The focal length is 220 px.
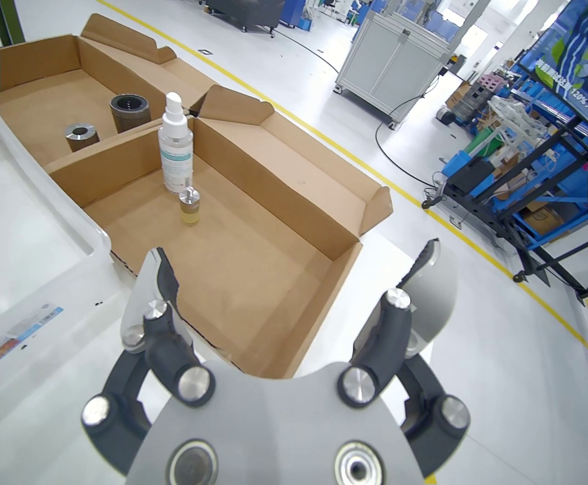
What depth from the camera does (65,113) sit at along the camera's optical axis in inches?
13.64

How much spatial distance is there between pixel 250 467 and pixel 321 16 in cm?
819.2

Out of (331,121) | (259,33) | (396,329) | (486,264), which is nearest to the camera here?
(396,329)

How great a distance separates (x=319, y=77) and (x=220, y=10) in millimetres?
1761

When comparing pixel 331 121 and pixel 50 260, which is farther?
pixel 331 121

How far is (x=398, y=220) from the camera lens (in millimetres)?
1619

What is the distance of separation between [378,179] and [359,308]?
1.725 metres

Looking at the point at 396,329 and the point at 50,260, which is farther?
the point at 50,260

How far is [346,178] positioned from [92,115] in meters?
0.502

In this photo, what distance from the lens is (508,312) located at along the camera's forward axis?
1.444m

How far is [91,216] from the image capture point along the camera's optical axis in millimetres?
277

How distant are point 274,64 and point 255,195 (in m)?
2.948

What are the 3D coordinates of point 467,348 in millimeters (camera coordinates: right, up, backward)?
(1016, -639, -1154)

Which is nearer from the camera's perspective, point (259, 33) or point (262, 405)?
point (262, 405)

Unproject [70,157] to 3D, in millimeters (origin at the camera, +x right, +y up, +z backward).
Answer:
(-250, 89, -240)

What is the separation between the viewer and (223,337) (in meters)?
0.252

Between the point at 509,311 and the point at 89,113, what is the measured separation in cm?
236.7

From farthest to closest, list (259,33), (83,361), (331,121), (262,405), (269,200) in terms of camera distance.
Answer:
(259,33) → (331,121) → (269,200) → (83,361) → (262,405)

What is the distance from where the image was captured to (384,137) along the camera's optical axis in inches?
94.65

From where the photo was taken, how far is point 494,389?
105.8 centimetres

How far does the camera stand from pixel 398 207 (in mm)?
1707

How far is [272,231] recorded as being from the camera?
359 millimetres

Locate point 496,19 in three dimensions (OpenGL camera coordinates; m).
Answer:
(4.167, 4.243, -3.656)
